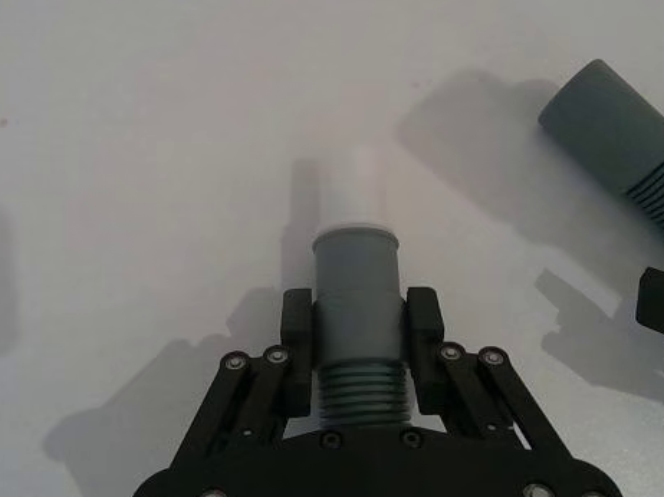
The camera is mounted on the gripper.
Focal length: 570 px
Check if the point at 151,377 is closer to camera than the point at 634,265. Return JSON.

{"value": true}

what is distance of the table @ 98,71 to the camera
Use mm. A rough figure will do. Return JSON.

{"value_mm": 185}

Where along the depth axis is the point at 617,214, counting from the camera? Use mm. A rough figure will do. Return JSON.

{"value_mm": 212}

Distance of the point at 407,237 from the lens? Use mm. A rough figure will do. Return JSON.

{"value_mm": 191}

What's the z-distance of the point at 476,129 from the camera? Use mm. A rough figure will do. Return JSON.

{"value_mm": 208}

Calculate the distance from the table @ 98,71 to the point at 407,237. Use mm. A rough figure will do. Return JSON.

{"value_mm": 116}

